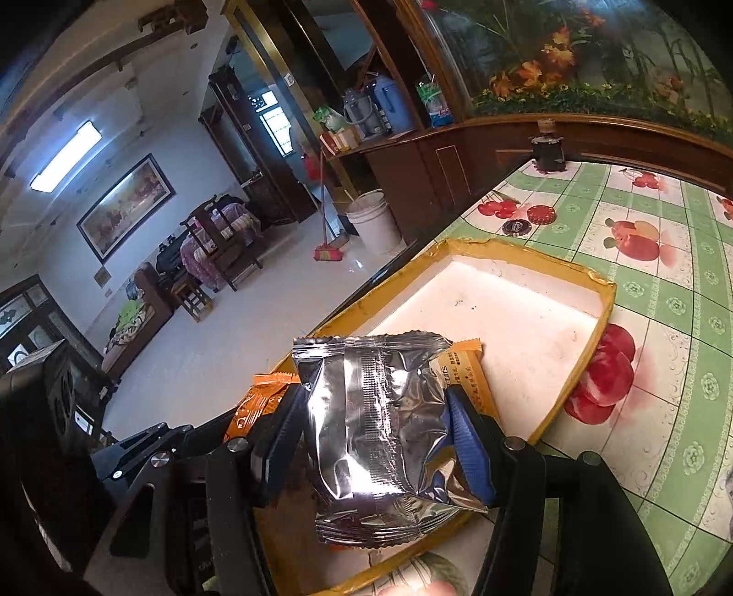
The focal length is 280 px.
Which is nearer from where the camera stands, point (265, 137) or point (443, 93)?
point (443, 93)

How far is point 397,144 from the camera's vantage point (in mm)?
1238

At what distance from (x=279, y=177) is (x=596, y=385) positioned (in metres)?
3.83

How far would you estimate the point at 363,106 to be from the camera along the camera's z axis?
4.082ft

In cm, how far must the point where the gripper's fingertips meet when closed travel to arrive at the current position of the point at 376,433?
3.6

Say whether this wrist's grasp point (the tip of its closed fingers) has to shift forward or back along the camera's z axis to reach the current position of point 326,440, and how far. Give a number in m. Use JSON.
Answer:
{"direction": "back", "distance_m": 0.035}

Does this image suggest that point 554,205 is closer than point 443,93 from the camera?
Yes

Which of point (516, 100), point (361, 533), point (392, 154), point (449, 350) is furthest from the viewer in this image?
point (392, 154)

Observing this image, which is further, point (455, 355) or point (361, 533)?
point (455, 355)

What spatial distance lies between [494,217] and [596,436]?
29.5cm

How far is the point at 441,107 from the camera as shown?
106.1 centimetres

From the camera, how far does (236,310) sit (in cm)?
245.0

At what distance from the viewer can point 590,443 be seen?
0.402 ft

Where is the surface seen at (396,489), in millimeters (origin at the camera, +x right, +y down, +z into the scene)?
(8, 60, 85)

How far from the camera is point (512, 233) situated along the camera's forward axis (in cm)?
29.5

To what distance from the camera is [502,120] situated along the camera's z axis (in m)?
0.89

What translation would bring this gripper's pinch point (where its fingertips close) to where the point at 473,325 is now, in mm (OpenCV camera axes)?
(84, -29, 100)

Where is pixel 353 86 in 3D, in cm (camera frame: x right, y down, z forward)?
(-14.5, -164.5, 152.7)

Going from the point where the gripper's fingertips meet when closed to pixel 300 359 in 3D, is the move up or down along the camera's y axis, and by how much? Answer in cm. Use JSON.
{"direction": "up", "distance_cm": 1.8}

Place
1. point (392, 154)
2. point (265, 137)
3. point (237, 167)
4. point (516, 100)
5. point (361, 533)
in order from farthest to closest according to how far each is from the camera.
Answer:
point (237, 167)
point (265, 137)
point (392, 154)
point (516, 100)
point (361, 533)

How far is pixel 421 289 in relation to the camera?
0.947ft

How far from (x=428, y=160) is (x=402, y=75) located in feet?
1.63

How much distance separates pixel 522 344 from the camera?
196 millimetres

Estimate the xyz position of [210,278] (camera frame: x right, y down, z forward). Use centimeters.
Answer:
(-191.1, -44.2, 287.5)

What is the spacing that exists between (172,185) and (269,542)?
5.22 m

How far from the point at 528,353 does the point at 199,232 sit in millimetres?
3219

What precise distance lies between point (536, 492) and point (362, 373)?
0.241ft
